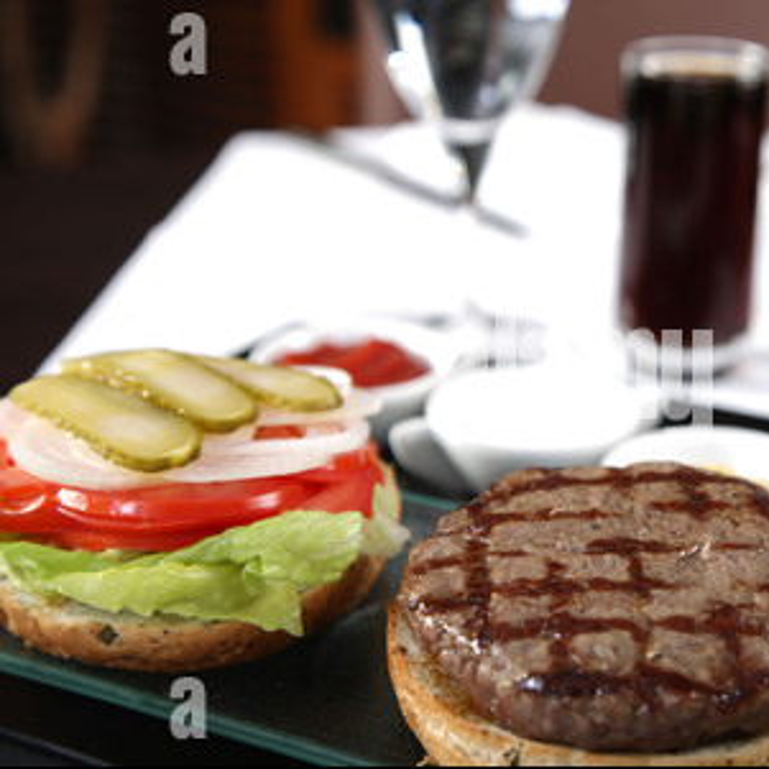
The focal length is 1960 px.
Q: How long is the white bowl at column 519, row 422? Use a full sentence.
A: Based on the photo, the length of the white bowl at column 519, row 422 is estimated at 8.9 centimetres.
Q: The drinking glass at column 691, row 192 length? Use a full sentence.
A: In the real world, the longest dimension of the drinking glass at column 691, row 192 is about 12.2 centimetres.
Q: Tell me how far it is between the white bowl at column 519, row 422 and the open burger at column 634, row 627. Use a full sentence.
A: The white bowl at column 519, row 422 and the open burger at column 634, row 627 sit about 17.5 centimetres from each other.
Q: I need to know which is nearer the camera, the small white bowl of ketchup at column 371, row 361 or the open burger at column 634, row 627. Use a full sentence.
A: Between the small white bowl of ketchup at column 371, row 361 and the open burger at column 634, row 627, the one more in the foreground is the open burger.
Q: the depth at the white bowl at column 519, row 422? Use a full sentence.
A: In camera coordinates, the white bowl at column 519, row 422 has a depth of 65.3 centimetres.
